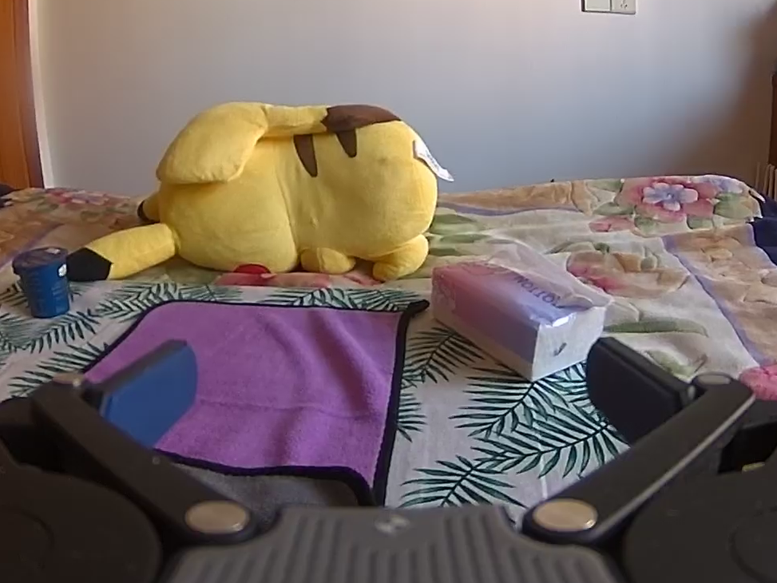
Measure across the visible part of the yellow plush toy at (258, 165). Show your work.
Real size ~ 21.4 cm
Edges: (258, 104), (258, 264)
Size in the image = 264 - 104 = 160 px
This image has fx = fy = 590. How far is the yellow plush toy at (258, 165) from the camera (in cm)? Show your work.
Distance from the camera = focal length * real size / size in the image = 590 * 21.4 / 160 = 78.9 cm
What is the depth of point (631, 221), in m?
0.910
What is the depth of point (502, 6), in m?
1.650
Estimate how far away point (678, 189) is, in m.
0.975
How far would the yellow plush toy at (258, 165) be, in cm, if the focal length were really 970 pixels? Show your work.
Distance from the camera = focal length * real size / size in the image = 970 * 21.4 / 160 = 129.7 cm
